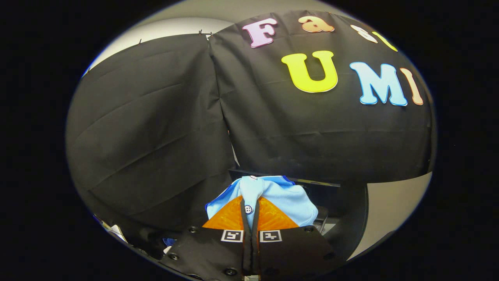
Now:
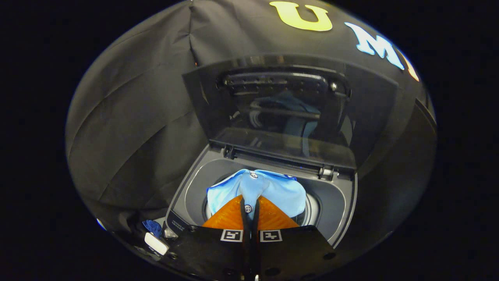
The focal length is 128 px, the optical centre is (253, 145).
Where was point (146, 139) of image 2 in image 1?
[188, 186]
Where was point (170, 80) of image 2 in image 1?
[210, 144]
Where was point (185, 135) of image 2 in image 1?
[220, 187]
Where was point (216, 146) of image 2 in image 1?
hidden
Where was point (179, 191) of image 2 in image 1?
hidden
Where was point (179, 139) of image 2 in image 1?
[215, 189]
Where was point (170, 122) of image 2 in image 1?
[209, 176]
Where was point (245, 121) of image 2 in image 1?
hidden
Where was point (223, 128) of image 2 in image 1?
hidden
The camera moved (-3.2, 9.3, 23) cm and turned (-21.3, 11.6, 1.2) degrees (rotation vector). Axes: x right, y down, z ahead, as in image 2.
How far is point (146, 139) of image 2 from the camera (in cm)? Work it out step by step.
Same point in image 1: (188, 186)
Lens distortion: too large to triangulate
Depth ≈ 50.0 cm
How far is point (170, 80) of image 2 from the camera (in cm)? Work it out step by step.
Same point in image 1: (210, 144)
Lens distortion: too large to triangulate
Depth ≈ 45.7 cm
